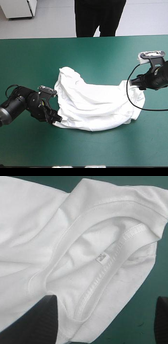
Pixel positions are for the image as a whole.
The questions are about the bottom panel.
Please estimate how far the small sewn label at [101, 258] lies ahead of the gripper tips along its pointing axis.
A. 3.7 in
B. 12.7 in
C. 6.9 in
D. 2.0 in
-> C
